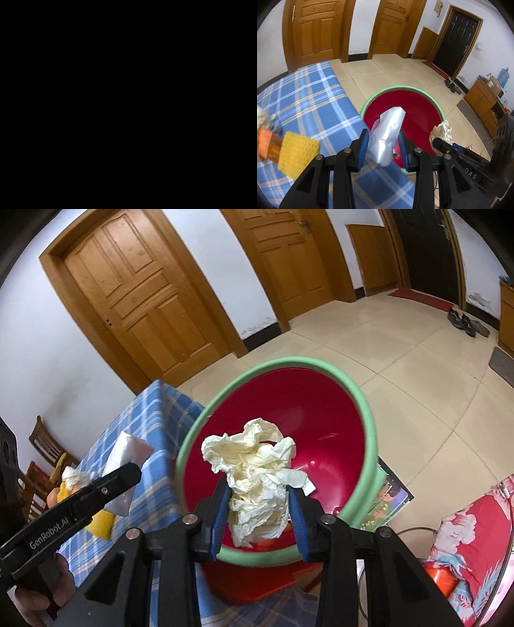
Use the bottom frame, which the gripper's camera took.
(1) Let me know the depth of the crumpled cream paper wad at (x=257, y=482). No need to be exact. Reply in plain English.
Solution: Estimated at 0.10 meters.
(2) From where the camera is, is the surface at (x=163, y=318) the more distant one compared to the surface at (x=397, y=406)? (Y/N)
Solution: Y
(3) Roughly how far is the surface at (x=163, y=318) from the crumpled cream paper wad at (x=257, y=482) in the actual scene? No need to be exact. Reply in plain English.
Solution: They're about 1.72 meters apart.
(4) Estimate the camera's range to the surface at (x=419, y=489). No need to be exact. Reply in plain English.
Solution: The surface at (x=419, y=489) sits about 0.49 meters away.
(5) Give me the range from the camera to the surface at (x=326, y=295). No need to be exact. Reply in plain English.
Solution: Close to 1.64 meters.
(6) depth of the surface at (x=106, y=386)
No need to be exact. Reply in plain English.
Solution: It's roughly 1.22 meters from the lens.
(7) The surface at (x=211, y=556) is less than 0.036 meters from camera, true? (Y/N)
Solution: N
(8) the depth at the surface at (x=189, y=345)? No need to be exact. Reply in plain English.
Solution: It's 1.53 meters away.
